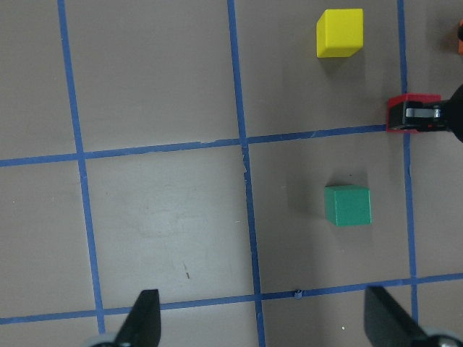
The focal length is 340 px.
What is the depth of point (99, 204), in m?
0.493
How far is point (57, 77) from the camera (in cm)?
47.7
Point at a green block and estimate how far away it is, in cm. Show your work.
Position in the image: (348, 207)
Opposite edges: (325, 207), (369, 203)
Apparent size = sqrt((369 - 325)^2 + (207 - 203)^2) = 44 px
Real size ≈ 5.9 cm
Distance from the camera = focal length * real size / apparent size = 340 * 5.9 / 44 = 45.6 cm
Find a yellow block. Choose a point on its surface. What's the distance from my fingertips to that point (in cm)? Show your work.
Where the fingertips would meet: at (259, 295), depth ≈ 16.0 cm
Yellow block: at (340, 27), depth ≈ 43.1 cm
Ahead = object depth - fingertip depth = 43.1 - 16.0 = 27.1 cm
Right of the fingertips ≈ 12.5 cm
Down from the fingertips ≈ -24.8 cm
Total distance = sqrt(ahead^2 + right^2 + down^2) = sqrt(27.1^2 + 12.5^2 + (-24.8)^2) = 38.8 cm
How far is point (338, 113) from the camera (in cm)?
48.9
